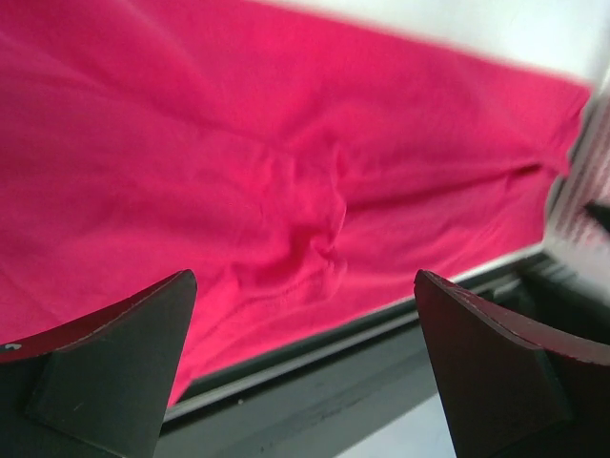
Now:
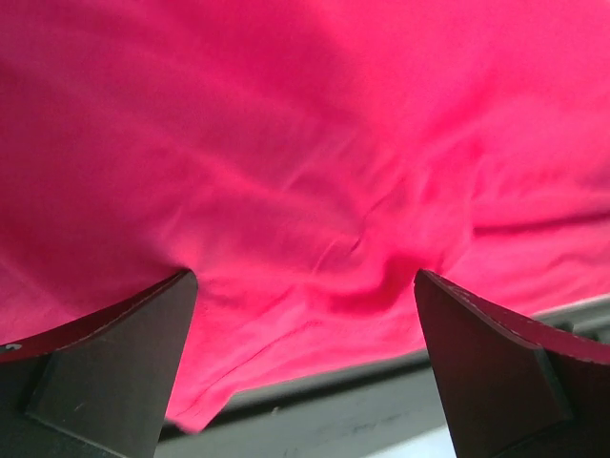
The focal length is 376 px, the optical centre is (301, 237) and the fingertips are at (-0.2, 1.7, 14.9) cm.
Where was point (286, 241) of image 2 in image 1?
[206, 228]
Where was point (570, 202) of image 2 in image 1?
[430, 175]
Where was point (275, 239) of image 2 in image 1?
[199, 228]
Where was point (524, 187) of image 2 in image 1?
[384, 166]
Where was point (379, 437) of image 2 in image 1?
[350, 425]
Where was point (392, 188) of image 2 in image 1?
[271, 174]
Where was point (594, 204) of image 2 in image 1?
[453, 175]
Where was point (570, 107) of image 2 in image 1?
[393, 104]
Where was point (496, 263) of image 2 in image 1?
[391, 233]
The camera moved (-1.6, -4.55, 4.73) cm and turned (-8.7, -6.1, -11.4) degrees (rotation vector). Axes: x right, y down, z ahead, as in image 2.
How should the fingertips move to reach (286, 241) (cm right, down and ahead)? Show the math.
Same point in image 1: (206, 228)
Lens distortion: small
Without the rotation = (206, 228) rotated by (8.7, 6.1, 11.4) degrees = (255, 157)
Parallax in y = 157 - 241 = -84 px
Pixels from centre = 157 - 237 = -80 px
Depth = (focal length * move down - pixels from centre * move ahead) / parallax = (376 * (-4.55) - (-80) * 4.73) / (-84) = (-1710.8 - (-378.4)) / (-84) = -1332.4 / (-84) = 15.9 cm
Right of the camera = (x - centre x) * depth / focal length = (286 - 301) * 15.9 / 376 = -0.6 cm
Down from the camera = (y - centre y) * depth / focal length = (241 - 237) * 15.9 / 376 = 0.2 cm
From the fingertips = (right, down, depth) - fingertips = (-0.6, 0.2, 15.9) - (-0.2, 1.7, 14.9) = (-0.4, -1.5, 1.0) cm
Between the fingers? no
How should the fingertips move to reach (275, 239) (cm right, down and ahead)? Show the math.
Same point in image 1: (199, 228)
Lens distortion: small
Without the rotation = (199, 228) rotated by (8.7, 6.1, 11.4) degrees = (249, 155)
Parallax in y = 155 - 239 = -84 px
Pixels from centre = 155 - 237 = -82 px
Depth = (focal length * move down - pixels from centre * move ahead) / parallax = (376 * (-4.55) - (-82) * 4.73) / (-84) = (-1710.8 - (-387.86)) / (-84) = -1322.94 / (-84) = 15.7 cm
Right of the camera = (x - centre x) * depth / focal length = (275 - 301) * 15.7 / 376 = -1.1 cm
Down from the camera = (y - centre y) * depth / focal length = (239 - 237) * 15.7 / 376 = 0.1 cm
From the fingertips = (right, down, depth) - fingertips = (-1.1, 0.1, 15.7) - (-0.2, 1.7, 14.9) = (-0.9, -1.6, 0.8) cm
Between the fingers? no
